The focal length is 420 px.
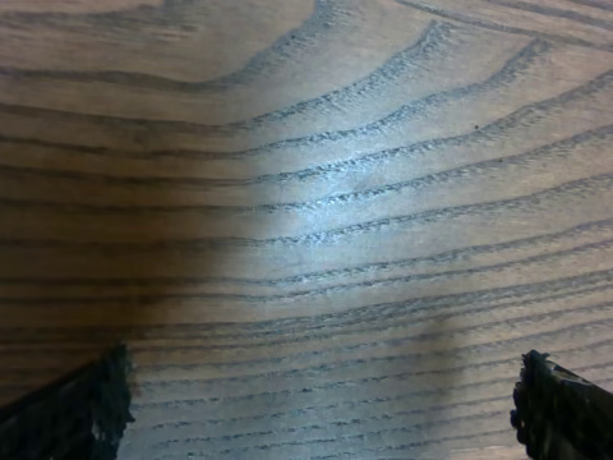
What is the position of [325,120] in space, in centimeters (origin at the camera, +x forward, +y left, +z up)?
(10.4, -0.5, 2.7)

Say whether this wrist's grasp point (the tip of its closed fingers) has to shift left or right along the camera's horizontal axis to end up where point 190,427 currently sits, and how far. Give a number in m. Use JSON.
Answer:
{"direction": "left", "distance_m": 0.033}

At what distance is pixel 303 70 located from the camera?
0.103 metres

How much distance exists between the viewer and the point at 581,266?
12.2 cm

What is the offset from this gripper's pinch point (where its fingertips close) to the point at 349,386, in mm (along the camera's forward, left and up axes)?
(17, -8, -9)

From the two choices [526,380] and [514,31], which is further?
[514,31]

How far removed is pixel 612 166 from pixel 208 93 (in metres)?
0.119

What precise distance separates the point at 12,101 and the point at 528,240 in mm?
135

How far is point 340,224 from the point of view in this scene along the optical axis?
0.107 meters

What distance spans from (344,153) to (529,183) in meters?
0.056

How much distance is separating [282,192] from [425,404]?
73mm

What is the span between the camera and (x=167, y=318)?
0.335ft

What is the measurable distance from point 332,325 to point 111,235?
2.30 inches

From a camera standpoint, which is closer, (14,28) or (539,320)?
(14,28)

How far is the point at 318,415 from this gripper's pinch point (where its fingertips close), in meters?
0.023

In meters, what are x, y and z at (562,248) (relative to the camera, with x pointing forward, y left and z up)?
(0.120, -0.077, -0.006)

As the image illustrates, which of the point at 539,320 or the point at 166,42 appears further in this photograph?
the point at 539,320

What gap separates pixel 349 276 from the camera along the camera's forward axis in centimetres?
10.9

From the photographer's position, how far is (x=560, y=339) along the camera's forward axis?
0.123 m

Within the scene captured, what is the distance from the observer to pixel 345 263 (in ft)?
0.356

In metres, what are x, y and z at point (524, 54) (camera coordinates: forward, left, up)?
(0.112, -0.061, 0.049)

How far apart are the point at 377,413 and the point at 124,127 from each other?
9.8 cm

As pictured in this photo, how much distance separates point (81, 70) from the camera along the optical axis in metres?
0.094

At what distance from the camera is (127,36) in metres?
0.096

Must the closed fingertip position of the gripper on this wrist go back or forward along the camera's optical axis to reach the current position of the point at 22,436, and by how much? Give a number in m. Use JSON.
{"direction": "back", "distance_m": 0.029}
